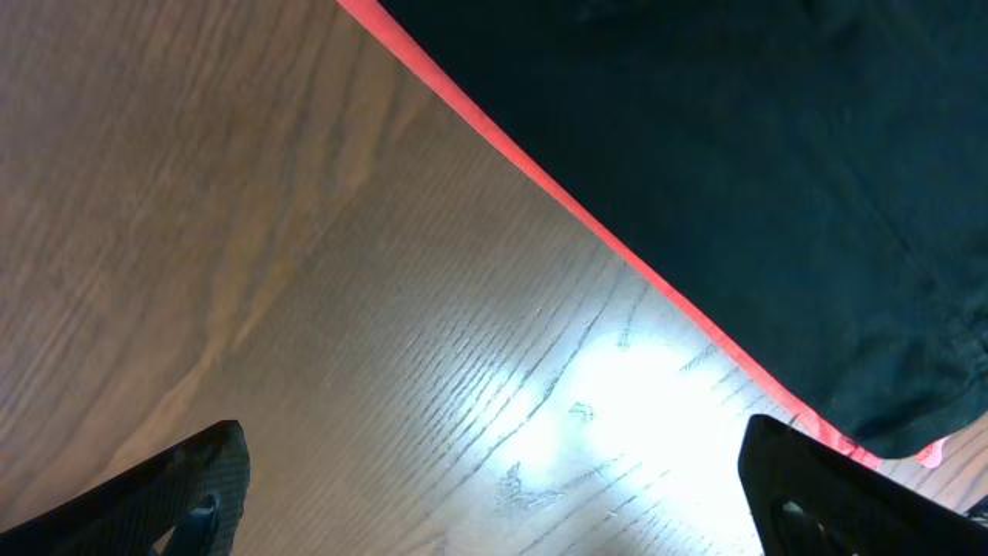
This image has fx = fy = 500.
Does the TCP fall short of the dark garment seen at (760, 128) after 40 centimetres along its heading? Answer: Nope.
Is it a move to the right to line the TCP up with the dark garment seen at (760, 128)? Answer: Yep.
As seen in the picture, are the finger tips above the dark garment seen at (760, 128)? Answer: Nope.
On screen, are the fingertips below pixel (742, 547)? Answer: Nope.
